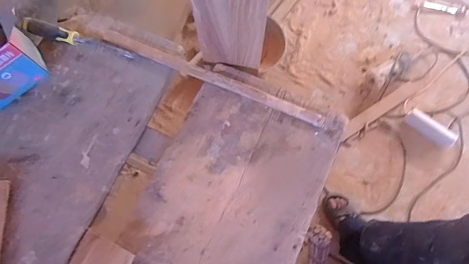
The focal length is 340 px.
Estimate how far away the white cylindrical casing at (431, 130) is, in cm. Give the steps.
Edge pixels: (407, 113), (453, 144)
Actual size across the view ≈ 21.7 cm
Apparent size = sqrt((453 - 407)^2 + (144 - 113)^2) = 55 px
Depth = focal length * actual size / apparent size = 340 * 21.7 / 55 = 134.1 cm
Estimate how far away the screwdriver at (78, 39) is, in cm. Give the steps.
Edge pixels: (21, 22), (135, 56)
Actual size across the view ≈ 25.0 cm
Apparent size = sqrt((135 - 21)^2 + (56 - 22)^2) = 119 px
Depth = focal length * actual size / apparent size = 340 * 25.0 / 119 = 71.4 cm
